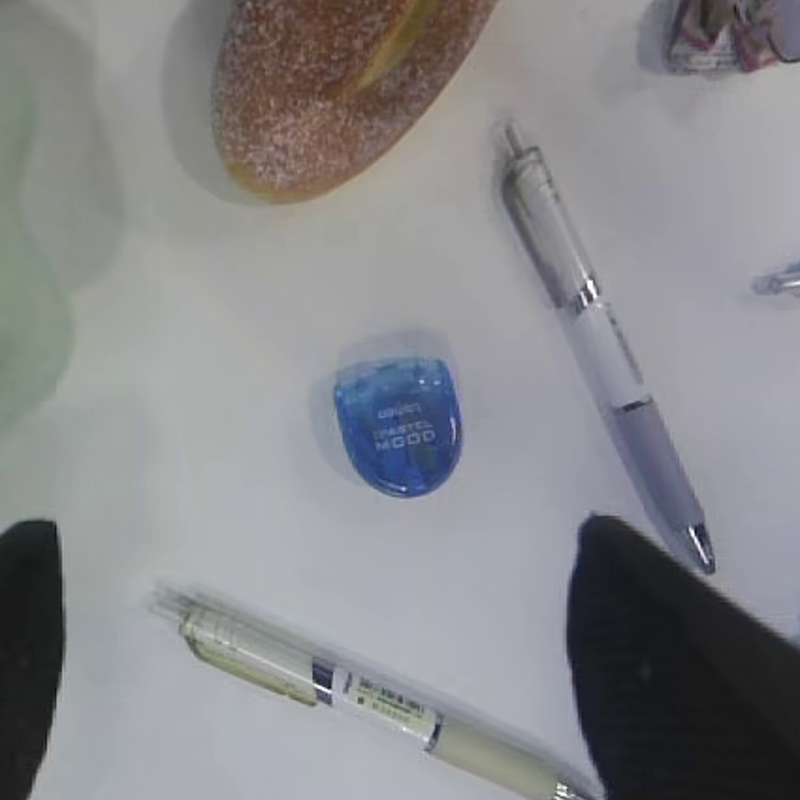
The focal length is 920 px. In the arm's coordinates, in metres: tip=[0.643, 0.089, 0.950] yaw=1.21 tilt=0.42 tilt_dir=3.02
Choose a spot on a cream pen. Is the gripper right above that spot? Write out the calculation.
Cream pen: at (375, 699)
Going straight down, the gripper lands at: (363, 469)
Offset right in the image ≈ 0.004 m
Offset up in the image ≈ -0.070 m
Image right, in the arm's axes = (cos(yaw), sin(yaw)) = (cos(1.21), sin(1.21)) = (0.353, 0.936)
Image up, in the arm's axes = (-sin(yaw), cos(yaw)) = (-0.936, 0.353)
Move = offset right × image right + offset up × image up = 0.004 × (0.353, 0.936) + (-0.070) × (-0.936, 0.353) = (0.067, -0.021) m
Goal = tip + move = (0.643, 0.089) + (0.067, -0.021) = (0.710, 0.068) m
Distance to move = √(0.067² + (-0.021)²) = 0.070 m
Lined up (within 0.02 m)? 0.070 ≥ 0.02, so no
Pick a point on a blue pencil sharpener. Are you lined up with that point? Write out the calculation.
Blue pencil sharpener: at (398, 426)
Going straight down, the gripper lands at: (363, 469)
Offset right in the image ≈ 0.010 m
Offset up in the image ≈ 0.012 m
Image right, in the arm's axes = (cos(yaw), sin(yaw)) = (cos(1.21), sin(1.21)) = (0.353, 0.936)
Image up, in the arm's axes = (-sin(yaw), cos(yaw)) = (-0.936, 0.353)
Move = offset right × image right + offset up × image up = 0.010 × (0.353, 0.936) + 0.012 × (-0.936, 0.353) = (-0.008, 0.014) m
Goal = tip + move = (0.643, 0.089) + (-0.008, 0.014) = (0.635, 0.103) m
Distance to move = √((-0.008)² + 0.014²) = 0.016 m
Lined up (within 0.02 m)? 0.016 < 0.02, so yes
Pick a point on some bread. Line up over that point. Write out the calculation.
Bread: at (360, 51)
Going straight down, the gripper lands at: (363, 469)
Offset right in the image ≈ 0.000 m
Offset up in the image ≈ 0.111 m
Image right, in the arm's axes = (cos(yaw), sin(yaw)) = (cos(1.21), sin(1.21)) = (0.353, 0.936)
Image up, in the arm's axes = (-sin(yaw), cos(yaw)) = (-0.936, 0.353)
Move = offset right × image right + offset up × image up = 0.000 × (0.353, 0.936) + 0.111 × (-0.936, 0.353) = (-0.104, 0.039) m
Goal = tip + move = (0.643, 0.089) + (-0.104, 0.039) = (0.539, 0.128) m
Distance to move = √((-0.104)² + 0.039²) = 0.111 m
Lined up already (within 0.02 m)? 0.111 ≥ 0.02, so no
